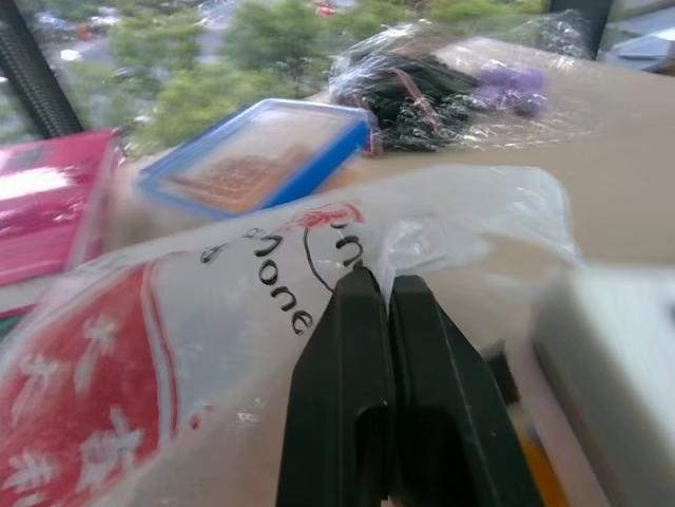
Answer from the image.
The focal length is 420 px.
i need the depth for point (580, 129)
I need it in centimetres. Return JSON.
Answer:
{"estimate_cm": 40.1}
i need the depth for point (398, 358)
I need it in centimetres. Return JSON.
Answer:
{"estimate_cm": 6.7}
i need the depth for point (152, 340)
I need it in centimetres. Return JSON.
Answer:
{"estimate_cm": 11.7}
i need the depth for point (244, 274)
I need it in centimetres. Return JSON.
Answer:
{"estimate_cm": 11.4}
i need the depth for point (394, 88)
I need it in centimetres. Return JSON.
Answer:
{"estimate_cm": 40.1}
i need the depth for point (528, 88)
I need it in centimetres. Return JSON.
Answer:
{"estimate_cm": 43.2}
